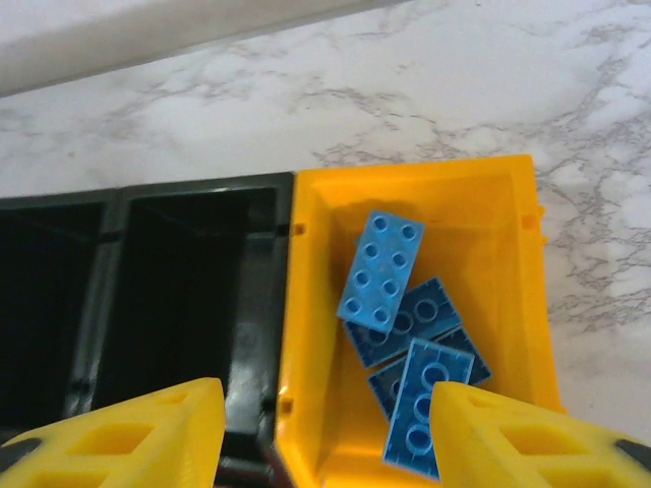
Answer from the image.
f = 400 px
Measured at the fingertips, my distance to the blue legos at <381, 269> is 0.13 m.
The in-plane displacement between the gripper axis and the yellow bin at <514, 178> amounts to 0.09 m right and 0.02 m up.
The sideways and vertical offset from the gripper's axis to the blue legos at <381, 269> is 0.03 m right and 0.03 m down.
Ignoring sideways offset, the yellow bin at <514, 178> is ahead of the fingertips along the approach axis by 0.12 m.
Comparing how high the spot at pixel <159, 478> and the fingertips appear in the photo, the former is lower.
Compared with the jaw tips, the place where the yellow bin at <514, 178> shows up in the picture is higher.
